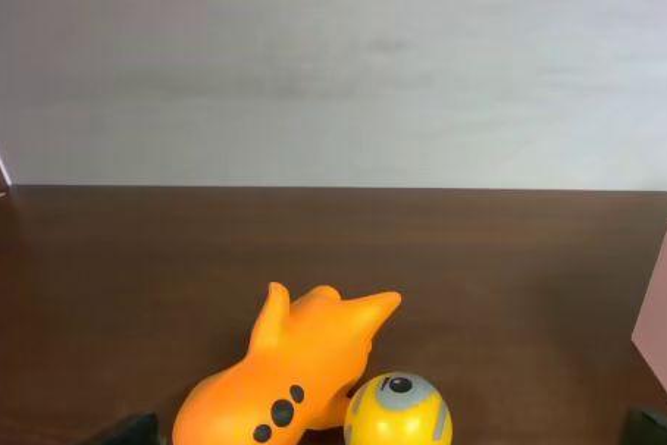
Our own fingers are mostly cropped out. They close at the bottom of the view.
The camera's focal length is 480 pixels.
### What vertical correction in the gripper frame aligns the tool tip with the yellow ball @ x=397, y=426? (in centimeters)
Shift 10.2cm down.

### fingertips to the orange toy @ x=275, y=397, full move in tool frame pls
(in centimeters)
The gripper should go 6.3cm to the left, 9.9cm down and 12.2cm forward.

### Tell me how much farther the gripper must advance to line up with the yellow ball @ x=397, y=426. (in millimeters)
Looks like 105mm.

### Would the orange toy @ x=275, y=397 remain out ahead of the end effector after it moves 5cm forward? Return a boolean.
true

